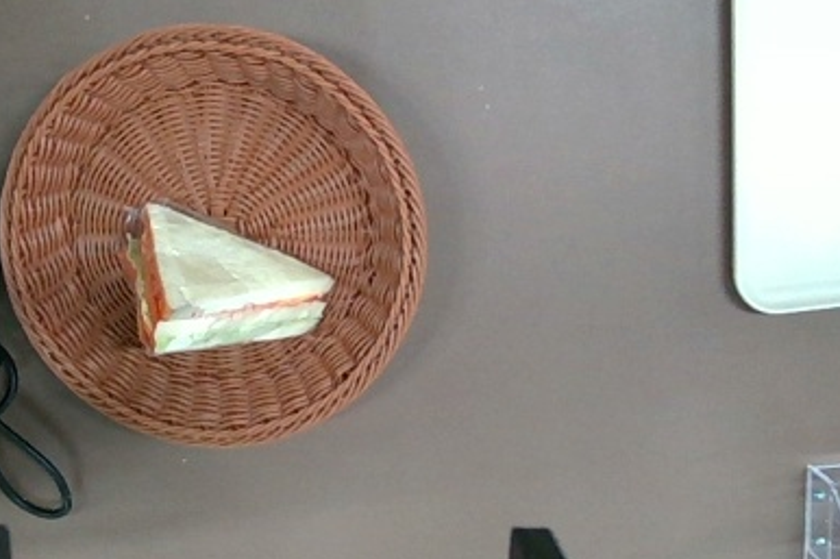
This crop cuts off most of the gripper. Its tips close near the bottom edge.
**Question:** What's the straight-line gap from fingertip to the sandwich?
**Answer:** 37.9 cm

